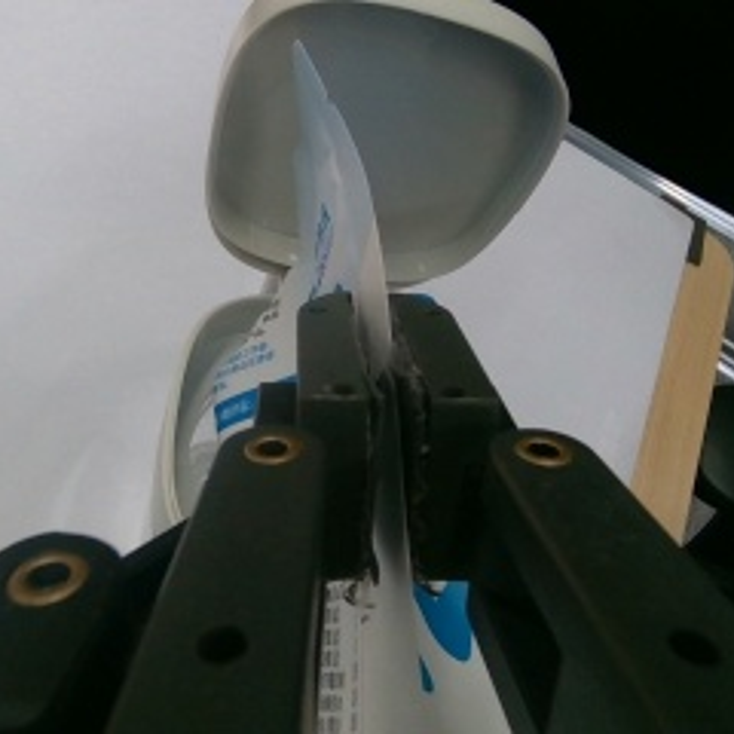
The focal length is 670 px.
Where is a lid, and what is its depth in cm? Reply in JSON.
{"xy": [438, 68], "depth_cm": 13.5}
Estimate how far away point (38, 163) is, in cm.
30.1
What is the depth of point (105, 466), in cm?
24.6
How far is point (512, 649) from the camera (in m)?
0.072
